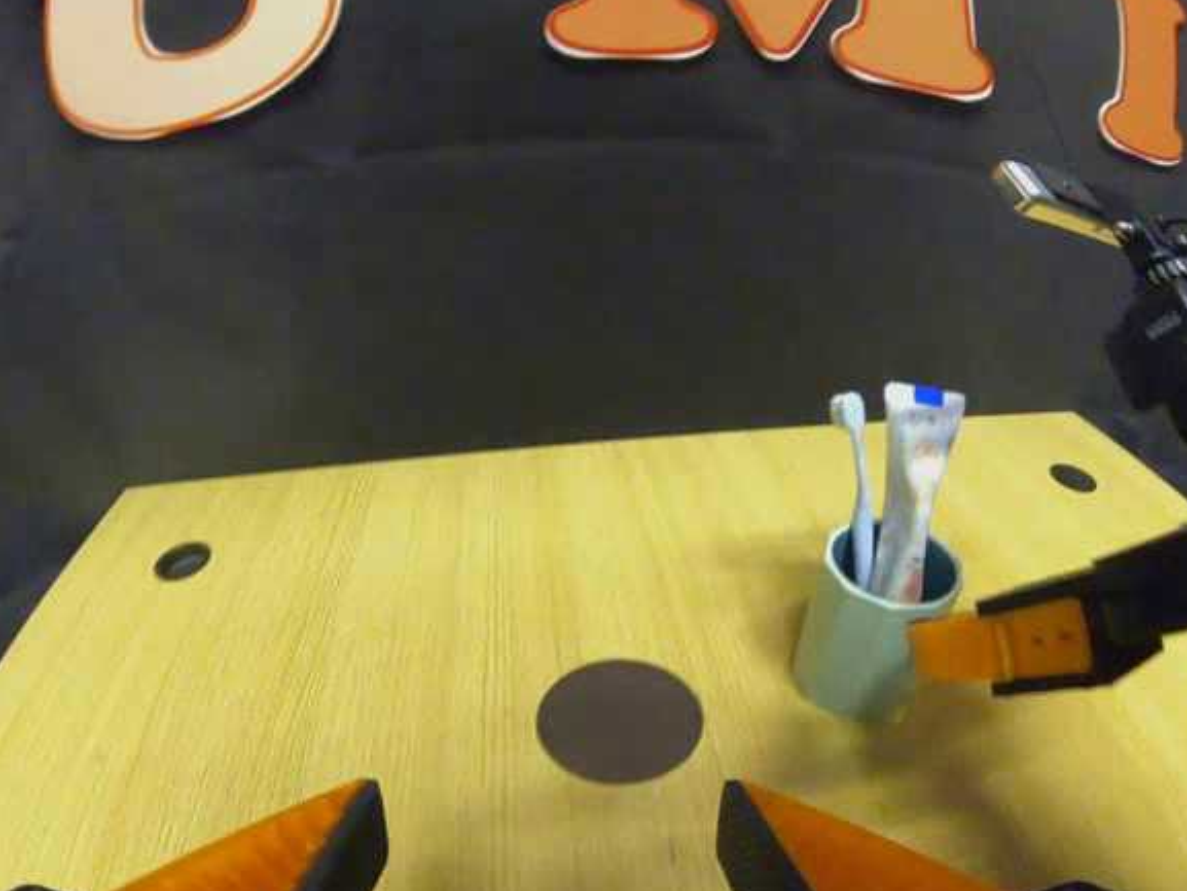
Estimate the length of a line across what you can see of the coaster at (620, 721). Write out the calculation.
True size ≈ 9.1 cm
Edge pixels: (535, 722), (702, 722)
Size in pixels = 702 - 535 = 167 px
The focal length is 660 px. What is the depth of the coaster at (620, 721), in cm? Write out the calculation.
Depth = focal length × true size / size in pixels = 660 × 9.1 / 167 = 36.0 cm
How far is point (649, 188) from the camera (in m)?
0.444
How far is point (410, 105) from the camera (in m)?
0.381
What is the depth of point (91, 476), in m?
0.535
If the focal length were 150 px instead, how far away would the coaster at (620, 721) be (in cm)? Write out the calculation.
Depth = focal length × true size / size in pixels = 150 × 9.1 / 167 = 8.2 cm
